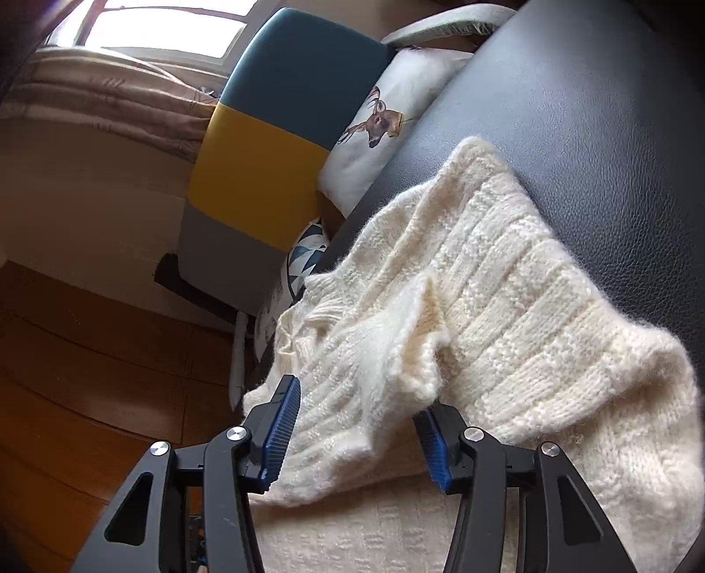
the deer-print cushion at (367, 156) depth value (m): 0.520
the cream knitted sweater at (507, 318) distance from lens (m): 0.098
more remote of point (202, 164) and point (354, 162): point (202, 164)
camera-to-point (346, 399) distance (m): 0.192
